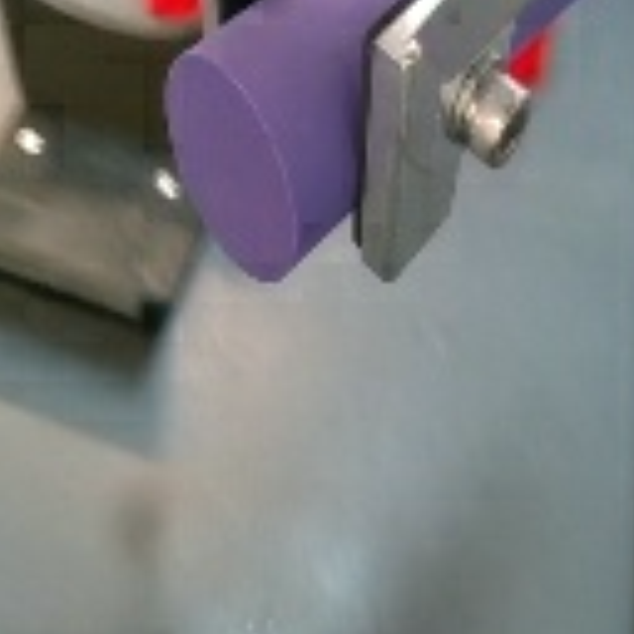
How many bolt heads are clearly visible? One bolt head is clearly visible.
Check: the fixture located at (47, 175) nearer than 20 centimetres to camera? no
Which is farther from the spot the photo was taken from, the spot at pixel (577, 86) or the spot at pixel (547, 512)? the spot at pixel (577, 86)
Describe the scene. A purple cylindrical part with a flat end sits at the top of the view, next to a metal bracket with a bolt. Behind them is a smooth, blurry grey-blue surface. On the left is a blurry metallic object with two bright spots, and there are bits of red near the top.
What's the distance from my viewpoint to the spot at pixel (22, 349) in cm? approx. 33.6 centimetres
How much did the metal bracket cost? The photo can't show what the metal bracket cost.
